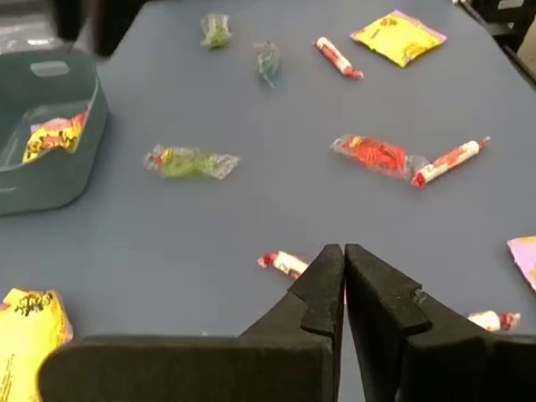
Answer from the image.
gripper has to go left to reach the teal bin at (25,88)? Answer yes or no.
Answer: yes
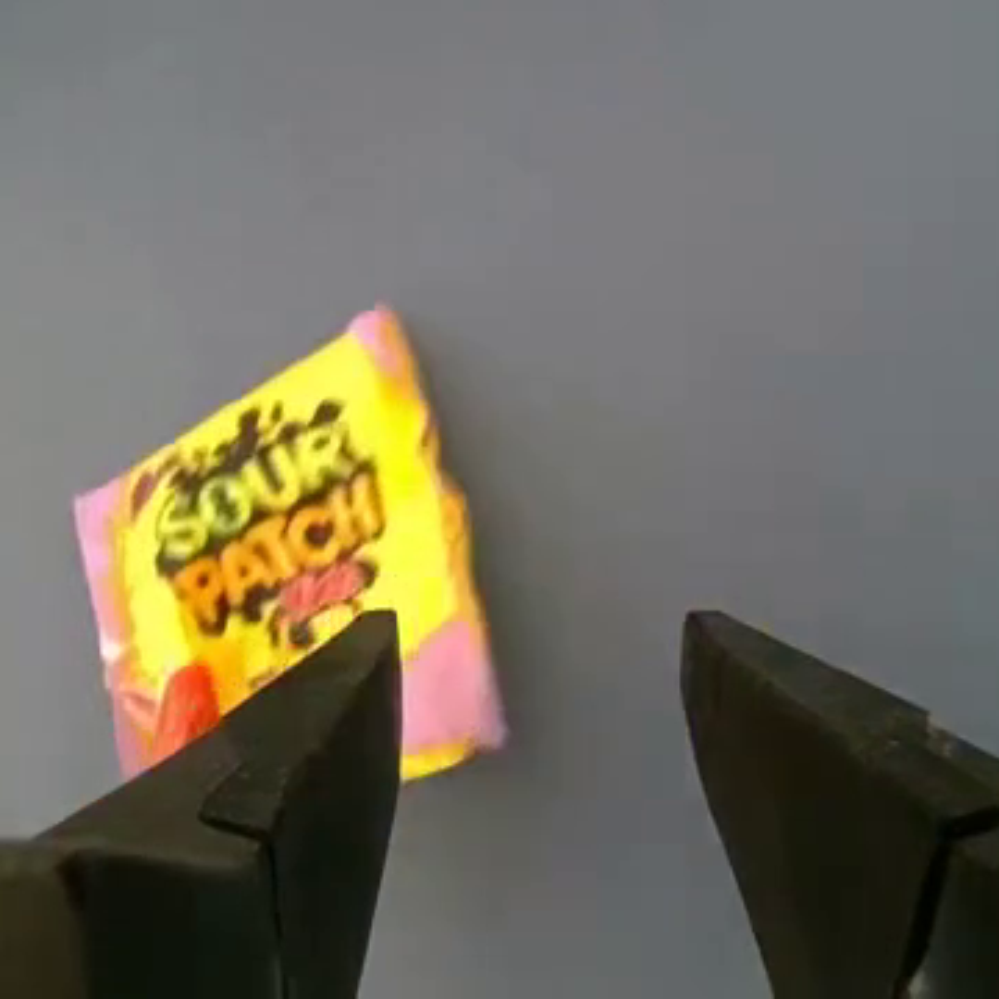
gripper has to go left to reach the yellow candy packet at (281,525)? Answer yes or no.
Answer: yes
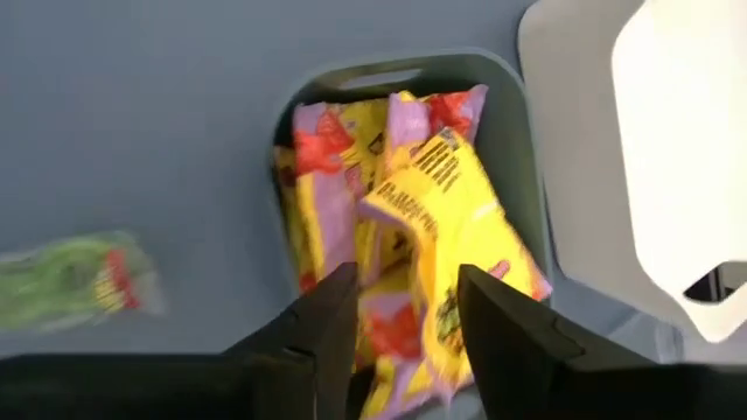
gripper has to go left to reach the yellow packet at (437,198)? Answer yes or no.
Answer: no
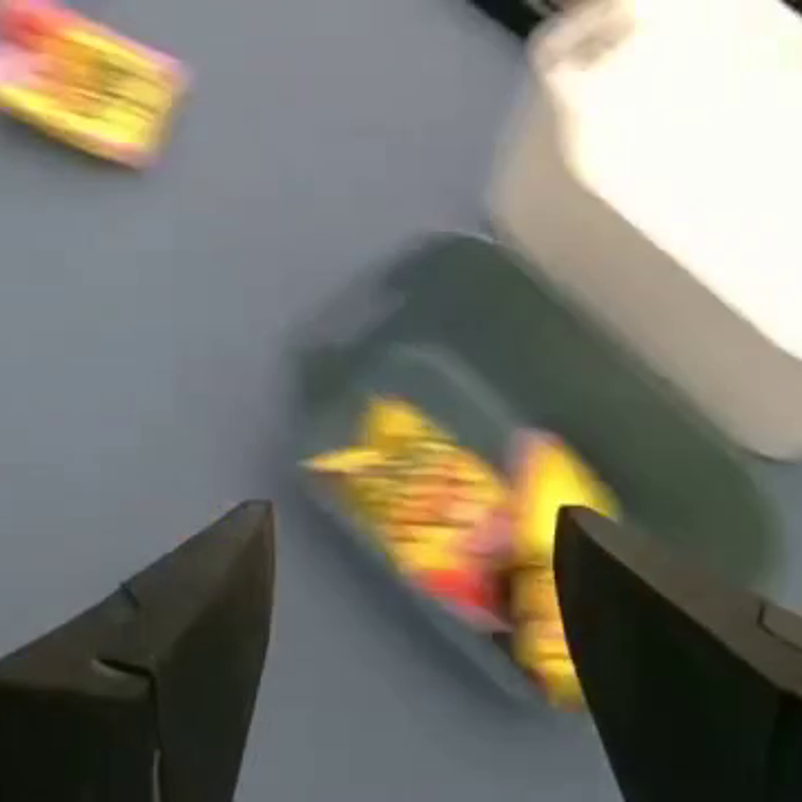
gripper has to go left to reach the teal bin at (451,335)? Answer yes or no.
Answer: no
